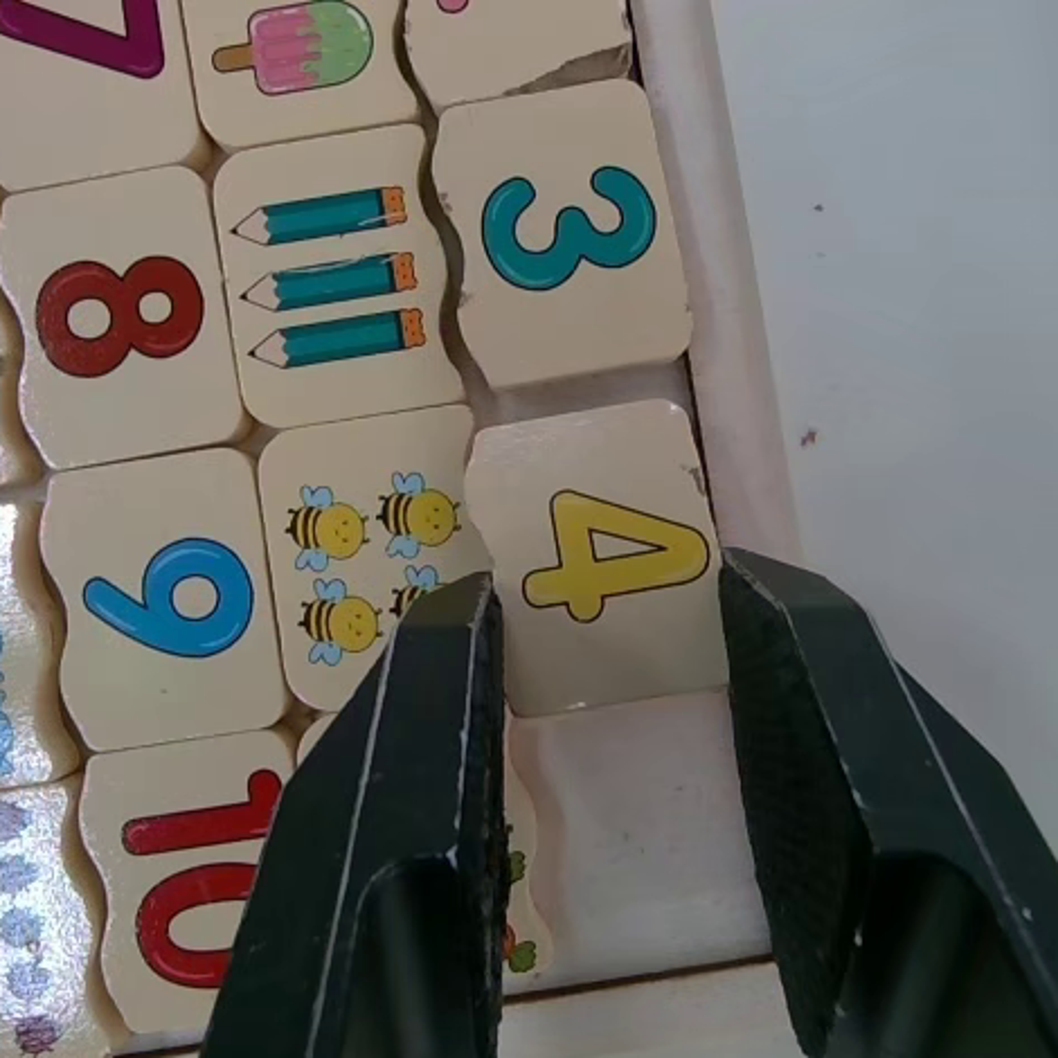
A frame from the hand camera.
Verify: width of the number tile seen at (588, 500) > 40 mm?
No
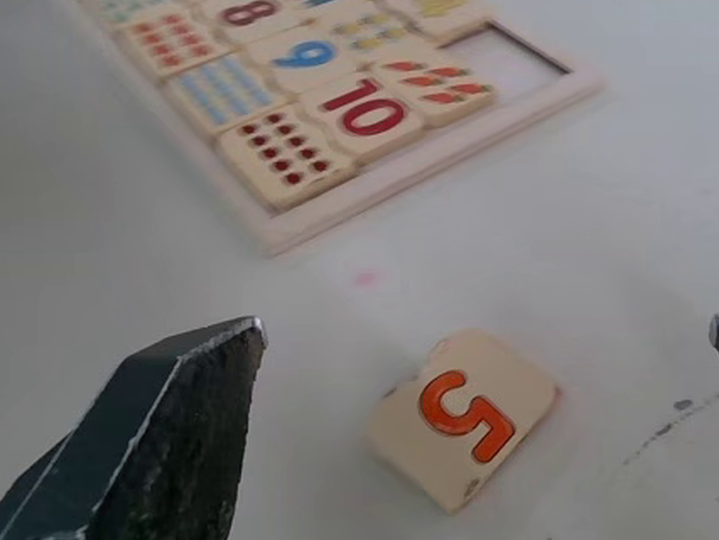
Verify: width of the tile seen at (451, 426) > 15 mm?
Yes
